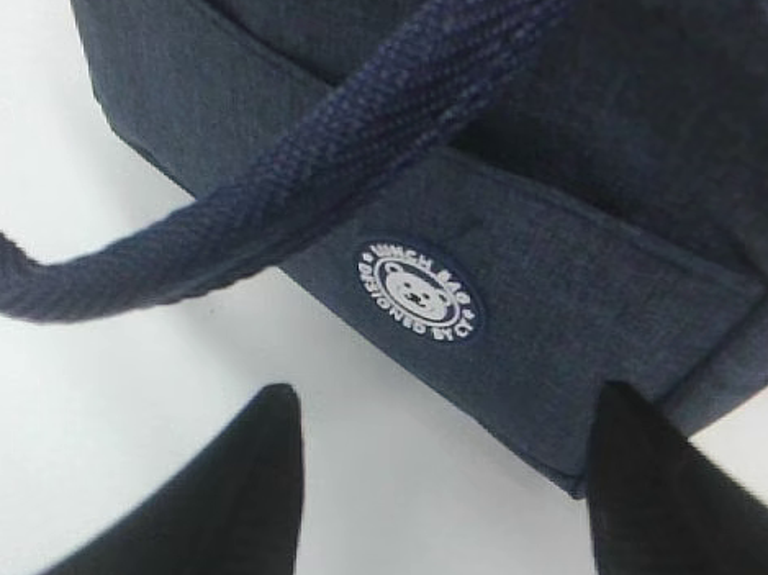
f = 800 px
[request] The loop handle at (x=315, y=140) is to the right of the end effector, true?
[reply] No.
